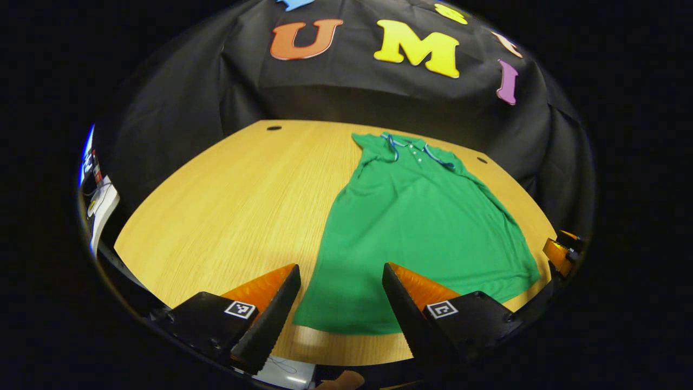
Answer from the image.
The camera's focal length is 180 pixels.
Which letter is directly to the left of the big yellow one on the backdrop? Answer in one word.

U

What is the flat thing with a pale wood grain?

It's a wooden table.

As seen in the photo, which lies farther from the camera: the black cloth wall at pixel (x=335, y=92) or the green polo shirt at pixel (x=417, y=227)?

The black cloth wall

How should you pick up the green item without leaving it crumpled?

Grip two edges and lift slowly.

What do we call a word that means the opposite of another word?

A word with the opposite meaning is called an antonym.

